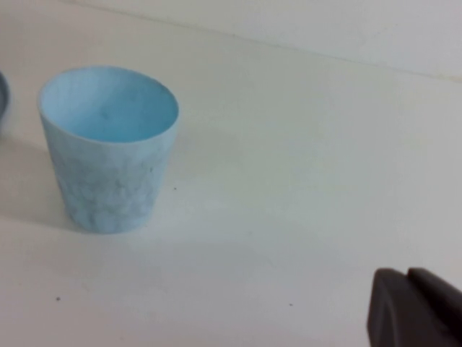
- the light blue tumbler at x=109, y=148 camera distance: 221 mm
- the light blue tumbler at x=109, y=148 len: 105 mm
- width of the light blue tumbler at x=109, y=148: 71 mm
